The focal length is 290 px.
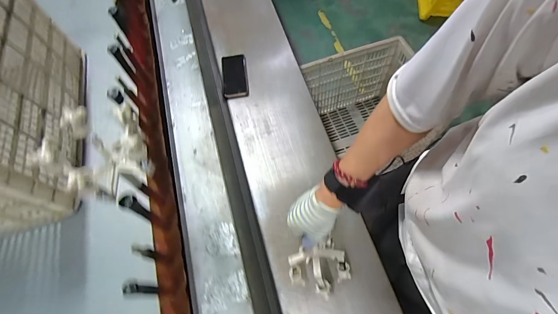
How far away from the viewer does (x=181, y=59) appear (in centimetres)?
71.6

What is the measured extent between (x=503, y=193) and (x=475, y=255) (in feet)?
0.28

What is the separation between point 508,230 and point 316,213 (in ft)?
0.95

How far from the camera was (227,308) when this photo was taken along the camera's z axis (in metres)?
0.48

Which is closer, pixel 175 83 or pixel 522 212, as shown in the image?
pixel 522 212

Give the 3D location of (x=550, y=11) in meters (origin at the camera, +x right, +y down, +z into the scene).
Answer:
(0.156, -0.084, 0.165)

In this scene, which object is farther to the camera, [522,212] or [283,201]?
[283,201]

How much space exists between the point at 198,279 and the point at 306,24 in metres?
1.59

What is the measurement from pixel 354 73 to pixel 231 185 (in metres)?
0.94

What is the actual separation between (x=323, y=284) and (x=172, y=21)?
0.75m

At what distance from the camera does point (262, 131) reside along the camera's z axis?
82.0 cm

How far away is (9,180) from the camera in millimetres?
447

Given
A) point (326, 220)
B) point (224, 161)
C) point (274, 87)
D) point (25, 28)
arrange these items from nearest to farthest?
1. point (326, 220)
2. point (25, 28)
3. point (224, 161)
4. point (274, 87)

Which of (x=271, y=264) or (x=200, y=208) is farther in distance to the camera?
(x=271, y=264)

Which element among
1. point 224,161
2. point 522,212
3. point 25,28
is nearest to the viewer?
point 522,212

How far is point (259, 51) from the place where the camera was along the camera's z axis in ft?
3.23

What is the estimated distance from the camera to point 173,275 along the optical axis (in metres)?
0.48

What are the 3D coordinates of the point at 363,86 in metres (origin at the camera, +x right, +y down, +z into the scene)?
(0.434, -0.363, 1.482)

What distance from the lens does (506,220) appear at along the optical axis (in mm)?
194

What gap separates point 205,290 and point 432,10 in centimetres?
185.7

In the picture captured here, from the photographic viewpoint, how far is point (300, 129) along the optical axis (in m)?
0.82

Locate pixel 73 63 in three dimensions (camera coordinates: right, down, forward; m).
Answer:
(-0.481, -0.219, 0.680)

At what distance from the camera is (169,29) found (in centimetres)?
76.1
